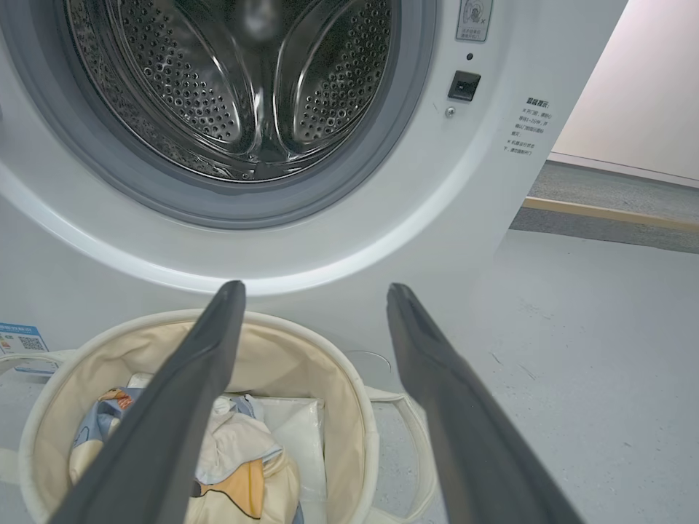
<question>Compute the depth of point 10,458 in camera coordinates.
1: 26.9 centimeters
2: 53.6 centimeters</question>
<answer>1</answer>
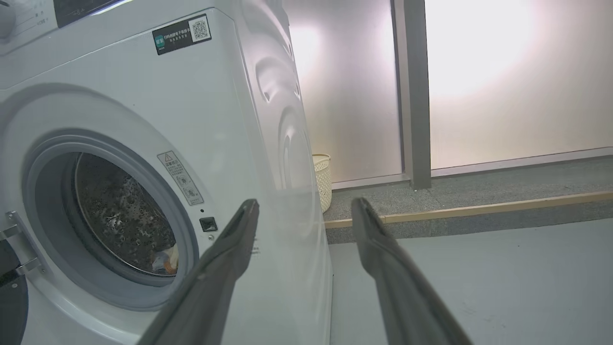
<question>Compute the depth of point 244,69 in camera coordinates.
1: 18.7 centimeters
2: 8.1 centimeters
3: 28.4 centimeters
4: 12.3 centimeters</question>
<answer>3</answer>
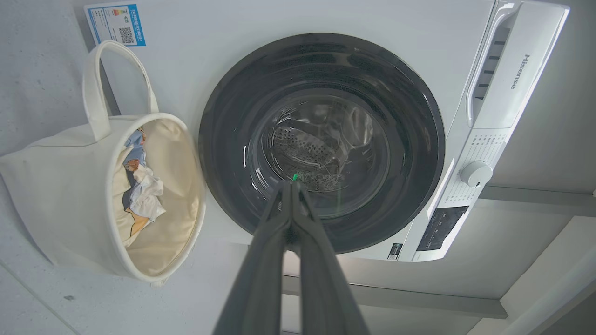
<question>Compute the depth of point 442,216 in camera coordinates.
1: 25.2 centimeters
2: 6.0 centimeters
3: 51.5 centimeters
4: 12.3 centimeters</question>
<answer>3</answer>
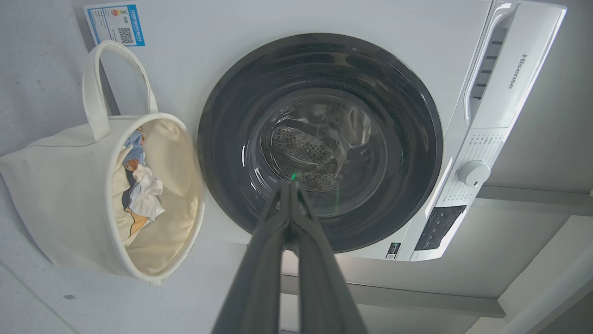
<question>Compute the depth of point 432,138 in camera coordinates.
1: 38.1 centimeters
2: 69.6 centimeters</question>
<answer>1</answer>
